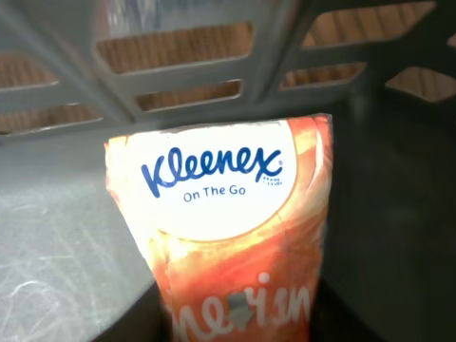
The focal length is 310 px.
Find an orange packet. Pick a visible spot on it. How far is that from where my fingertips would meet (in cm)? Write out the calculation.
Where the fingertips would meet: pixel (231, 280), depth ≈ 9.5 cm
Orange packet: pixel (218, 186), depth ≈ 6.4 cm
Forward = object depth - fingertip depth = 6.4 - 9.5 = -3.1 cm
Right of the fingertips ≈ -0.2 cm
Down from the fingertips ≈ -3.1 cm
Total distance = √(forward² + right² + down²) = √((-3.1)² + (-0.2)² + (-3.1)²) = 4.4 cm
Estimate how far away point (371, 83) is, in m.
0.092
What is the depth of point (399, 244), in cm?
10.5
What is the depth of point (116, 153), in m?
0.067
